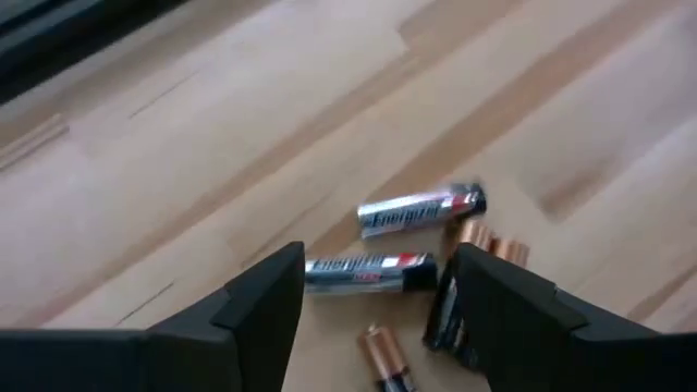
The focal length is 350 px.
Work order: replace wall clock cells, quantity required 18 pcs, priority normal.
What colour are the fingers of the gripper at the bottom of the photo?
Black or dark grey
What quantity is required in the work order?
The work order requires 18 pcs.
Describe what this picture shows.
A dark gripper is over a light wooden surface where several silver and copper-and-black batteries are lying.
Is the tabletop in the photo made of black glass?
No, the tabletop is light-coloured wood.
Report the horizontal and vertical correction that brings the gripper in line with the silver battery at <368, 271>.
left 0.4 cm, then down 1.3 cm
